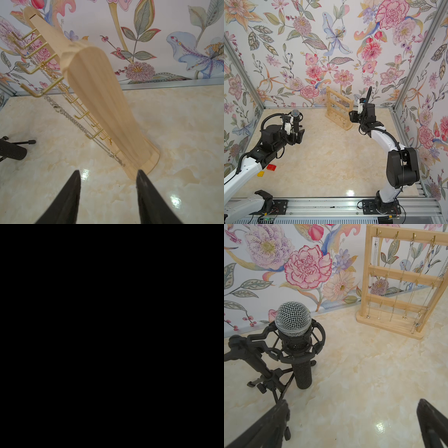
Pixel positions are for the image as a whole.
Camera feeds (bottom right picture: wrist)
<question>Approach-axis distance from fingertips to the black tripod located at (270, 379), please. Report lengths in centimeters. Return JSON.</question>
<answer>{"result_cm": 13.4}</answer>
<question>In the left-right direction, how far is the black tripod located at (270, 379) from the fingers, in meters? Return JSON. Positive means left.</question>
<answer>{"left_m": 0.168}</answer>
